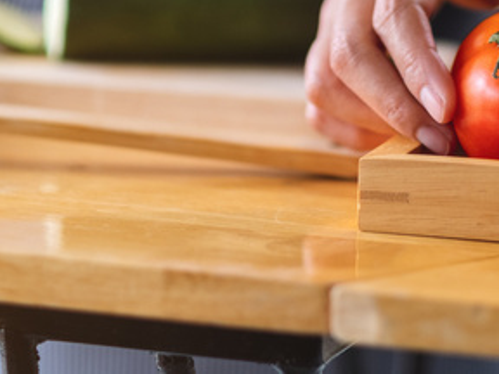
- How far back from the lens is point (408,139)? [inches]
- It's about 24.9 inches away.
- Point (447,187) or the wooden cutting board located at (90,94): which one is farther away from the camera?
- Farther: the wooden cutting board located at (90,94)
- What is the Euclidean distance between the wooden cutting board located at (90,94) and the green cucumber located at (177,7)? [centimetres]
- My estimate is 9.9 centimetres.
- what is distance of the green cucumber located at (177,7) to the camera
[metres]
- Its depth is about 0.898 metres.
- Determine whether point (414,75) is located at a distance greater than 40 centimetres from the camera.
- Yes.
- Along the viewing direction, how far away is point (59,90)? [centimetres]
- Looks like 81.4 centimetres.
